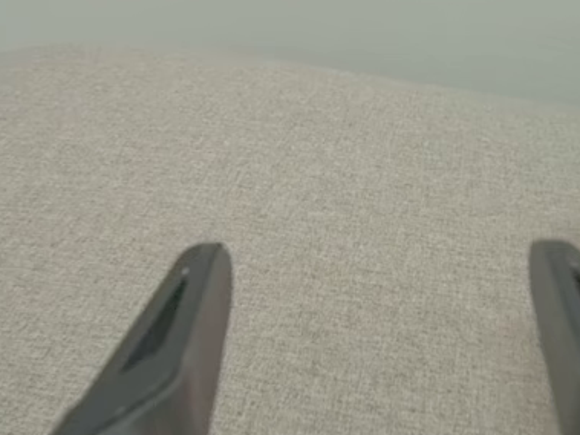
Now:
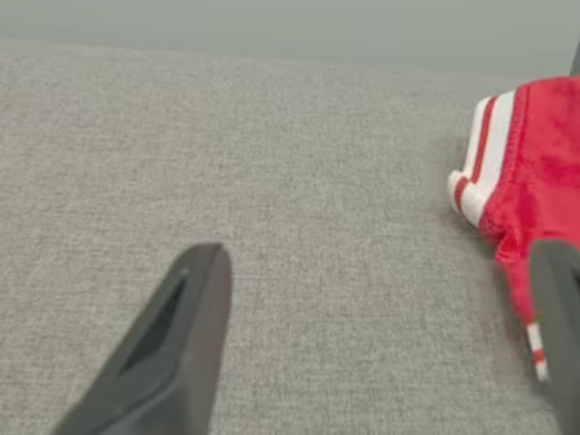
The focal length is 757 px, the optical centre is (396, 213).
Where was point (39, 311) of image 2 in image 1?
[419, 293]
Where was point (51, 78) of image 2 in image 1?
[377, 105]
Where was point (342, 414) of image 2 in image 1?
out of view
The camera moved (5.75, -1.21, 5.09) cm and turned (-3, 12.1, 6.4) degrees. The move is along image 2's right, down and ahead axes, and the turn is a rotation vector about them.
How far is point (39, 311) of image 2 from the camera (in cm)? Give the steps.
Match in image 1: (419, 293)
Lens distortion: small
Corrected for the turn = (419, 293) rotated by (3, -12.1, -6.4) degrees = (265, 260)
Disparity in x = 265 − 39 = 226 px
Pixels from centre = 265 − 396 = -131 px
Depth = (focal length × move right − pixels from centre × move ahead) / disparity = (757 × 5.75 − (-131) × 5.09) / 226 = (4352.75 − (-666.79)) / 226 = 5019.54 / 226 = 22.2 cm
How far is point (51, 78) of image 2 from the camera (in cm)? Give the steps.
Match in image 1: (377, 105)
Lens distortion: small
Corrected for the turn = (377, 105) rotated by (3, -12.1, -6.4) degrees = (198, 72)
Disparity in x = 198 − 51 = 147 px
Pixels from centre = 198 − 396 = -198 px
Depth = (focal length × move right − pixels from centre × move ahead) / disparity = (757 × 5.75 − (-198) × 5.09) / 147 = (4352.75 − (-1007.82)) / 147 = 5360.57 / 147 = 36.5 cm
